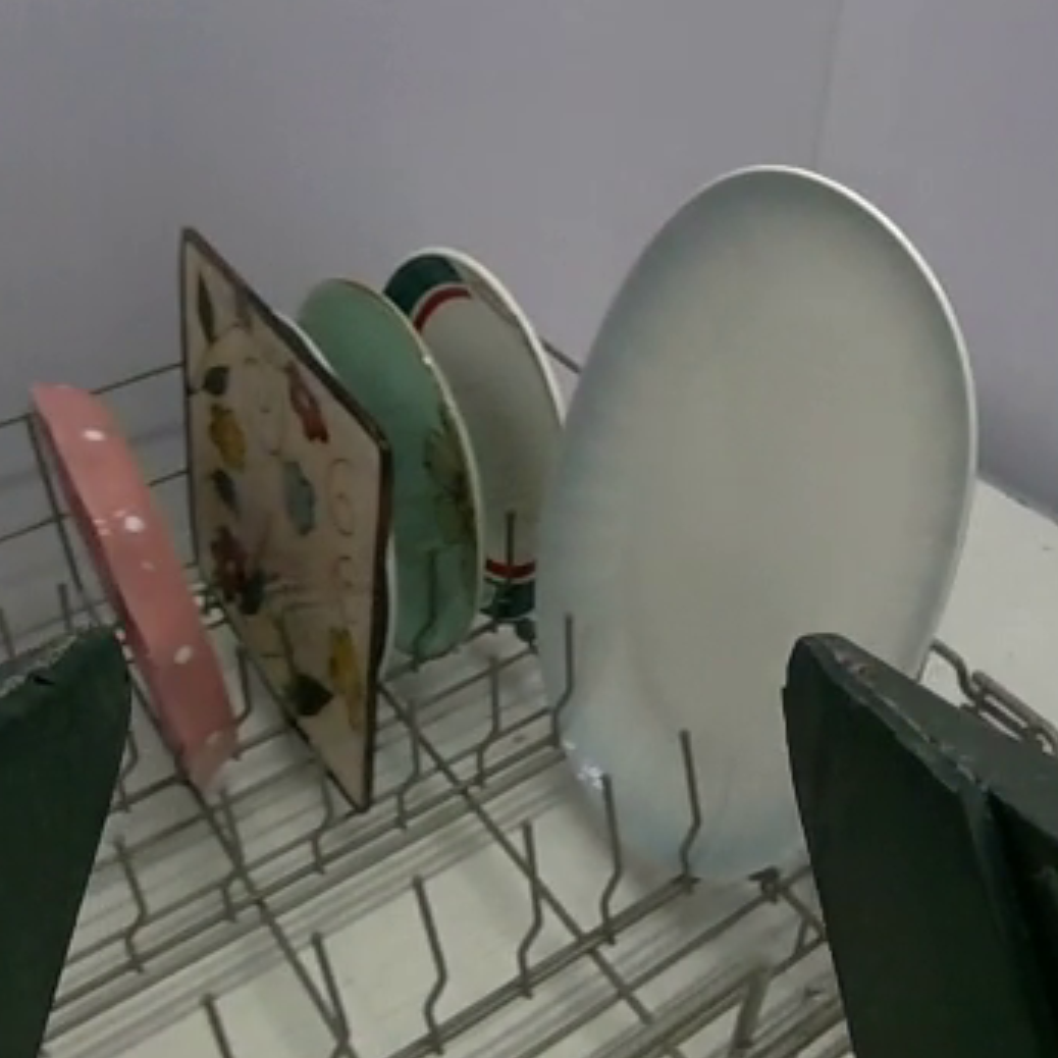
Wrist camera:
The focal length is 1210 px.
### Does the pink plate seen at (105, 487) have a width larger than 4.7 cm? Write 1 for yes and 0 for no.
0

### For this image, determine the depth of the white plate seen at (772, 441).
46.6 cm

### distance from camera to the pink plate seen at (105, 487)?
47.0 cm

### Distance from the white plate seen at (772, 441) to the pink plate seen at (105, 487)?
26.0 cm

